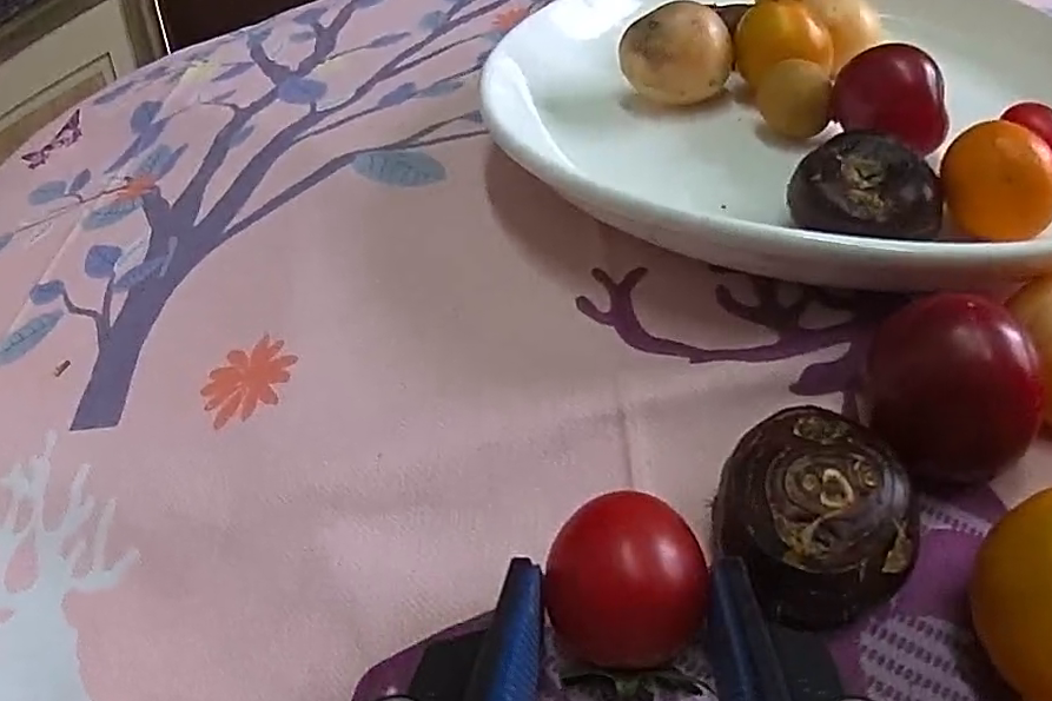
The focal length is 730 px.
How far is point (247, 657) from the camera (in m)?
0.138
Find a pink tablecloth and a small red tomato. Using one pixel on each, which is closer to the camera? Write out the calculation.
Pink tablecloth: at (303, 289), depth ≈ 21.7 cm
Small red tomato: at (624, 577), depth ≈ 11.6 cm
Comparison: 11.6 < 21.7
Answer: small red tomato
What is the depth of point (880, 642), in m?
0.130
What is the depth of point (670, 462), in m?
0.160
